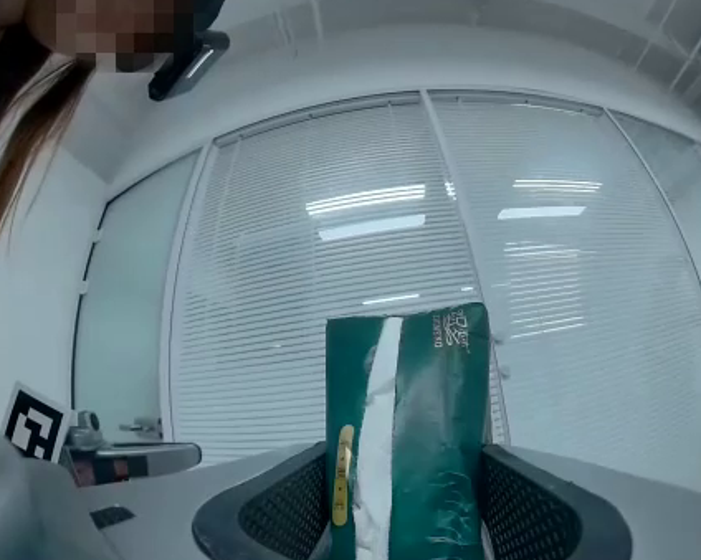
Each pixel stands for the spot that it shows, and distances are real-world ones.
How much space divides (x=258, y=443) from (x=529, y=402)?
793 mm

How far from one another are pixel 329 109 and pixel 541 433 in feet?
4.935

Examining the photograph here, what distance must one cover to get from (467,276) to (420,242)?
181 mm

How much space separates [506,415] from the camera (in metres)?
0.512

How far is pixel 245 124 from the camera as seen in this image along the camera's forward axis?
1157mm

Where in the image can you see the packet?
(414,507)

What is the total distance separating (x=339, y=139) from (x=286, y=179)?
279mm

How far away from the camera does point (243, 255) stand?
2.949 feet

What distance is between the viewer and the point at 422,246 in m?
0.756

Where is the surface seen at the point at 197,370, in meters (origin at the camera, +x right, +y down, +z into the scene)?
(-0.525, 0.284, 0.776)

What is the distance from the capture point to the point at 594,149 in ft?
2.521

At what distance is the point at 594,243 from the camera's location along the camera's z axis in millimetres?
621

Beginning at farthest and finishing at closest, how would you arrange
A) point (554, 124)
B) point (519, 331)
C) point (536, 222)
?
point (554, 124) → point (536, 222) → point (519, 331)

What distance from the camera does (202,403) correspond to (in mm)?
730

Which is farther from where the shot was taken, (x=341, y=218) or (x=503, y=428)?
(x=341, y=218)

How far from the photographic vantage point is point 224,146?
1199 mm

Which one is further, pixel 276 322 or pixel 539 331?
pixel 276 322

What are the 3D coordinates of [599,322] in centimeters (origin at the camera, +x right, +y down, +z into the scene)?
(75.7, 10.8, 52.7)
